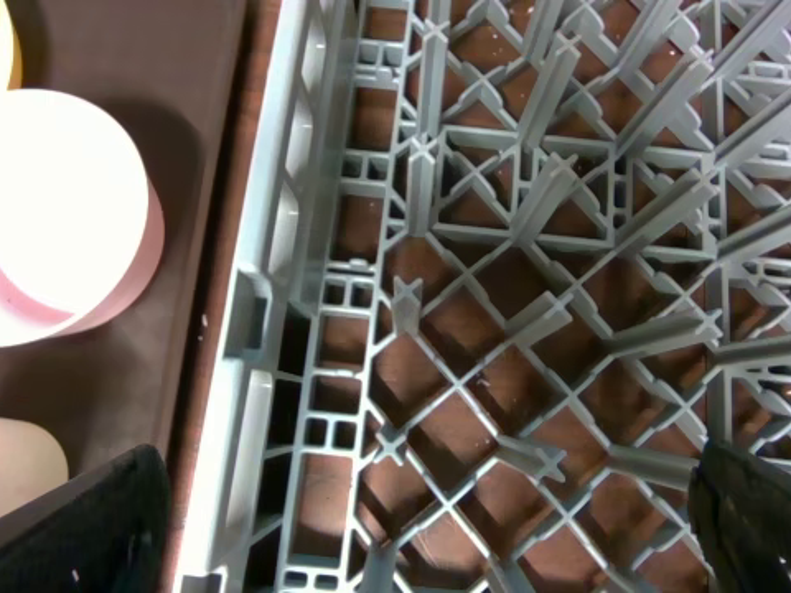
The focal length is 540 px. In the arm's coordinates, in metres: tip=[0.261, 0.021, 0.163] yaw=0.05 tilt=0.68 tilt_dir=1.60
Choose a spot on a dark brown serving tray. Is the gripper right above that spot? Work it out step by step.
Dark brown serving tray: pixel (140, 55)
Where the gripper would land: (413, 453)
Offset right in the image: about -0.159 m
Offset up in the image: about 0.216 m
Image right, in the arm's axes = (cos(yaw), sin(yaw)) = (cos(0.05), sin(0.05)) = (0.999, 0.050)
Image up, in the arm's axes = (-sin(yaw), cos(yaw)) = (-0.050, 0.999)
Move = offset right * image right + offset up * image up = -0.159 * (0.999, 0.050) + 0.216 * (-0.050, 0.999) = (-0.170, 0.208) m
Target = tip + move = (0.261, 0.021) + (-0.170, 0.208) = (0.091, 0.229) m
Distance to move = sqrt((-0.170)^2 + 0.208^2) = 0.269 m
Lined up (within 0.02 m)? 0.269 >= 0.02, so no
